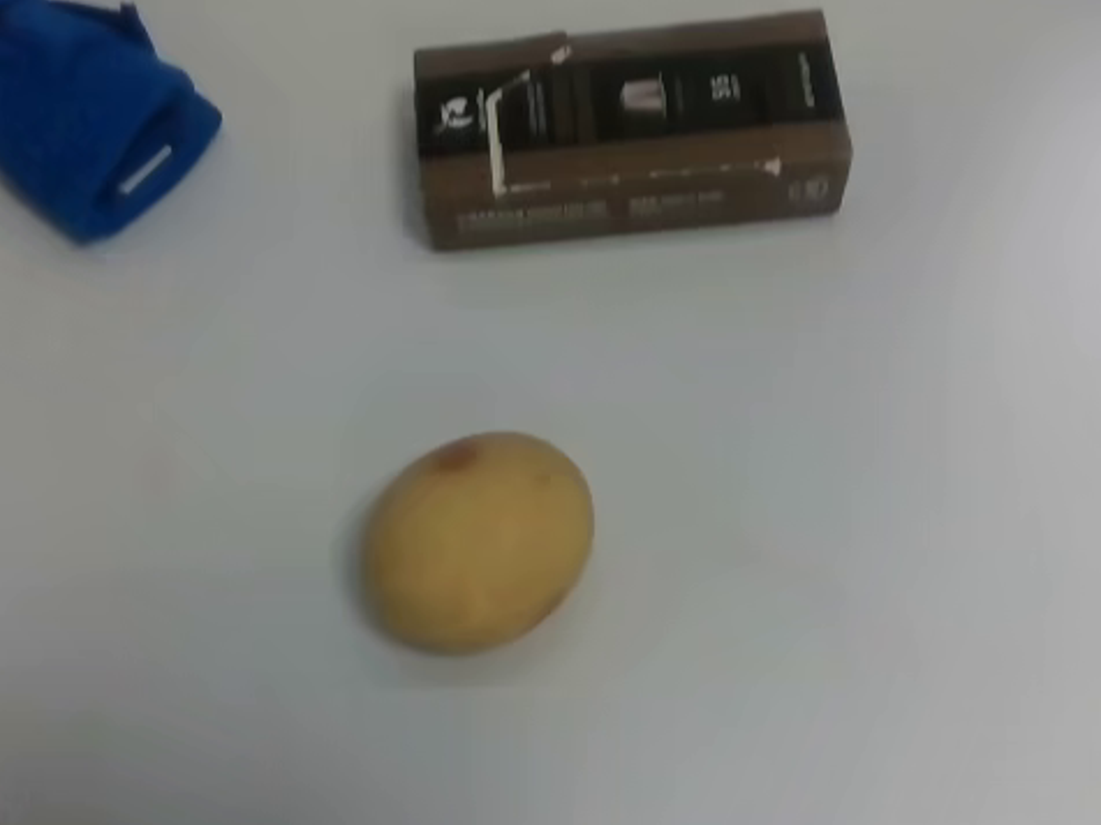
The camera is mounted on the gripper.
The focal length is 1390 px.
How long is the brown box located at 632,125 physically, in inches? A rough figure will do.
I'd say 6 in.
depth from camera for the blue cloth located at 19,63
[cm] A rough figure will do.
It's about 48 cm away.
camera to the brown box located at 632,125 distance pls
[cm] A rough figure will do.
Depth: 47 cm.
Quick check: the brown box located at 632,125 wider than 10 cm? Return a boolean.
false
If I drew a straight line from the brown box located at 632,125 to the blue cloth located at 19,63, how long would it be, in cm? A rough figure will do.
Approximately 21 cm.
